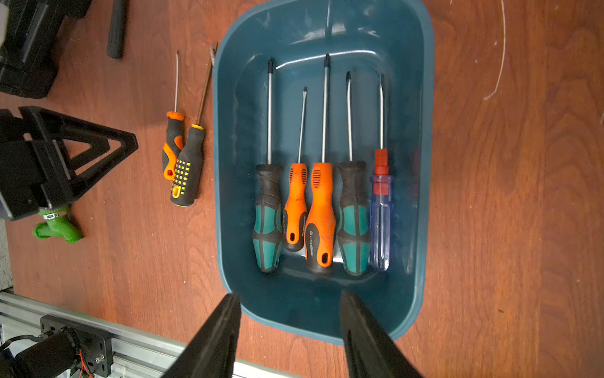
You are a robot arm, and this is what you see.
### Poking the orange-and-black screwdriver at [319, 230] so it drifts toward the black-and-yellow screwdriver at [189, 162]: left or right side, as the camera sees it?
right

### In a Ken Burns effect going from the orange-and-black screwdriver at [319, 230] to the black-and-yellow screwdriver at [189, 162], does the view drift right or left?
left

